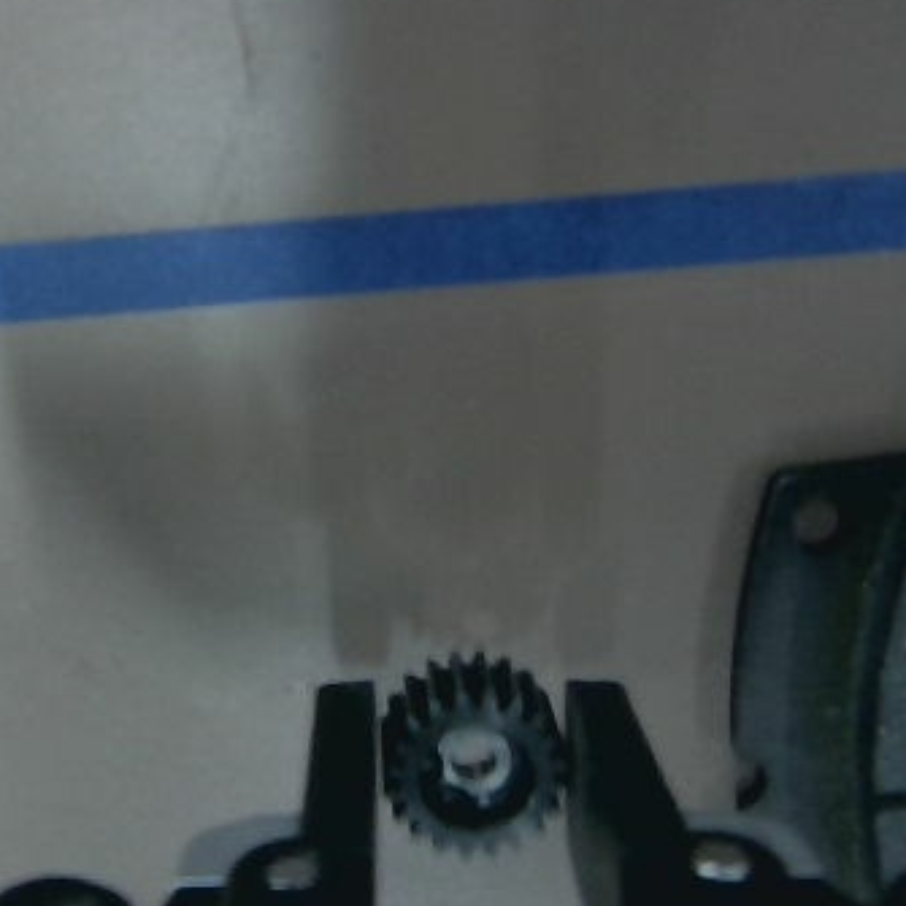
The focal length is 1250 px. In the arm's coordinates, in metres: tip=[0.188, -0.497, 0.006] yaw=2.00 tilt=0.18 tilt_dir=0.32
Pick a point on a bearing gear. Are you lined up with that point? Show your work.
Bearing gear: pixel (474, 753)
Spot straight below the gripper: (469, 759)
Error right in the image ≈ 0.001 m
Error up in the image ≈ 0.006 m
Image right, in the arm's axes = (cos(yaw), sin(yaw)) = (cos(2.00), sin(2.00)) = (-0.416, 0.909)
Image up, in the arm's axes = (-sin(yaw), cos(yaw)) = (-0.909, -0.416)
Move = error right × image right + error up × image up = 0.001 × (-0.416, 0.909) + 0.006 × (-0.909, -0.416) = (-0.006, -0.002) m
Goal = tip + move = (0.188, -0.497) + (-0.006, -0.002) = (0.182, -0.499) m
Distance to move = √((-0.006)² + (-0.002)²) = 0.006 m
Lined up (within 0.02 m)? 0.006 < 0.02, so yes
